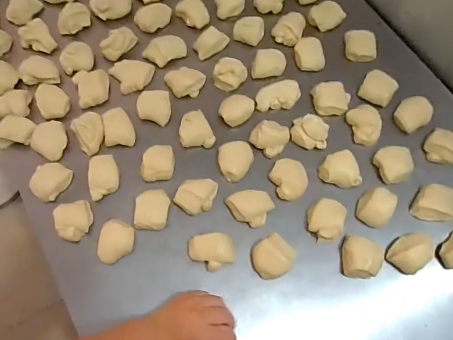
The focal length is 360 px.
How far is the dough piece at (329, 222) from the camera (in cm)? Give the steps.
Edges: (326, 198), (326, 241)
Physical size ~ 6.8 cm
Size in the image = 241 - 198 = 43 px
Depth = focal length * physical size / size in the image = 360 * 6.8 / 43 = 56.9 cm
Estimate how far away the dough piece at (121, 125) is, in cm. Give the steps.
Edges: (118, 107), (118, 145)
Physical size ~ 6.8 cm
Size in the image = 145 - 107 = 38 px
Depth = focal length * physical size / size in the image = 360 * 6.8 / 38 = 64.4 cm
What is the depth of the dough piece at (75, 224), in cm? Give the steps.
Edges: (76, 201), (76, 242)
Physical size ~ 6.5 cm
Size in the image = 242 - 201 = 41 px
Depth = focal length * physical size / size in the image = 360 * 6.5 / 41 = 57.1 cm
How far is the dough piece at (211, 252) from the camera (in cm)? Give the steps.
Edges: (187, 252), (234, 252)
Physical size ~ 7.3 cm
Size in the image = 234 - 187 = 47 px
Depth = focal length * physical size / size in the image = 360 * 7.3 / 47 = 55.9 cm
